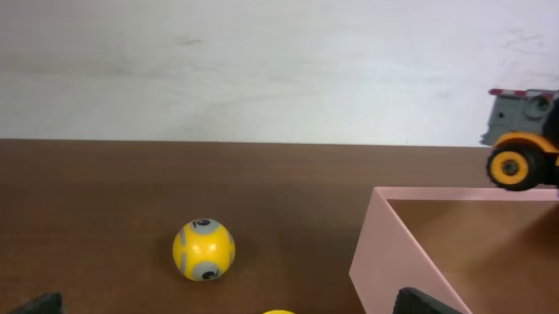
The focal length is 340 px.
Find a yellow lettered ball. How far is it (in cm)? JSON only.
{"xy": [203, 248], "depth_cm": 30.5}
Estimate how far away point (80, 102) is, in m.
0.58
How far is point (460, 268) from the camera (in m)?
0.35
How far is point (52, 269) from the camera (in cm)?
33.7
